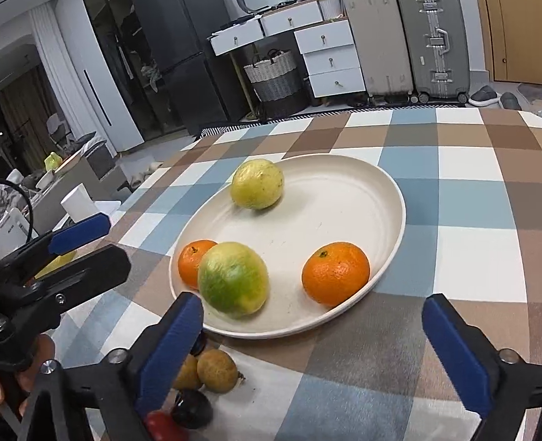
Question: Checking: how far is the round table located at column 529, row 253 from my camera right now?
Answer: 0.5 ft

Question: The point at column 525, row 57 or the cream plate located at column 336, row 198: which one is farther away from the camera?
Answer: The point at column 525, row 57

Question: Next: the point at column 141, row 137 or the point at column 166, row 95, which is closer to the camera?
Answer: The point at column 166, row 95

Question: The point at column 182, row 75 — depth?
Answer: 7.0 ft

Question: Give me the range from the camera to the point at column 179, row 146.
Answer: 8.4 ft

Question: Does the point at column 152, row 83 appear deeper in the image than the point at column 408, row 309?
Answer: Yes

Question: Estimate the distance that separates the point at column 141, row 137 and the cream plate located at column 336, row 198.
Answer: 11.3 ft

